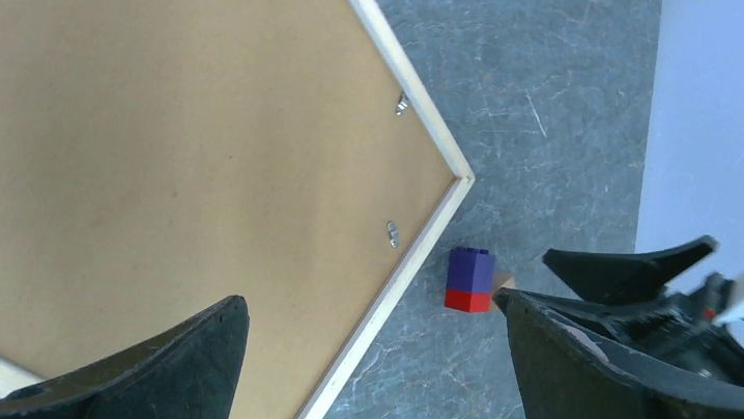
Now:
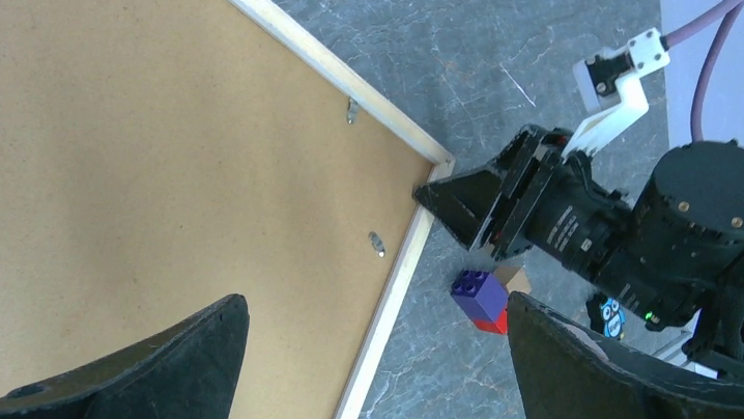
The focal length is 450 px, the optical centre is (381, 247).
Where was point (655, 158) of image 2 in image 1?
[627, 213]
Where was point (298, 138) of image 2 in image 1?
[354, 99]
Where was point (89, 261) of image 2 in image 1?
[147, 155]
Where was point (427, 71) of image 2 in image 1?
[468, 75]
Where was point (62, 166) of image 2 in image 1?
[145, 55]
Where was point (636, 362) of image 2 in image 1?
on the gripper
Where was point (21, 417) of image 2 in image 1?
on the gripper
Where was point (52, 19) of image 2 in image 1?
out of view
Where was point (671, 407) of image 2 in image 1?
on the gripper
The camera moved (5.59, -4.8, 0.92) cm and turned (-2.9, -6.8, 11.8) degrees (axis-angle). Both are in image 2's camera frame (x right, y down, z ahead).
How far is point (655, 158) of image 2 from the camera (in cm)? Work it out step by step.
Match in image 1: (627, 213)
Lens distortion: small
With the camera's turn undone = (627, 213) rotated by (2.9, 6.8, -11.8) degrees = (688, 127)
Shift in x = 688 - 655 = 33 px
Pixels from centre = 688 - 381 = 307 px
Depth = (focal length * move right - pixels from centre * move ahead) / shift = (450 * 5.59 - 307 * 0.92) / 33 = (2515.5 - 282.44) / 33 = 2233.06 / 33 = 67.7 cm
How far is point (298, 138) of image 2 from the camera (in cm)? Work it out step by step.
Match in image 1: (354, 99)
Lens distortion: small
With the camera's turn undone = (354, 99) rotated by (2.9, 6.8, -11.8) degrees = (375, 77)
Shift in x = 375 - 298 = 77 px
Pixels from centre = 375 - 381 = -6 px
Depth = (focal length * move right - pixels from centre * move ahead) / shift = (450 * 5.59 - (-6) * 0.92) / 77 = (2515.5 - (-5.52)) / 77 = 2521.02 / 77 = 32.7 cm
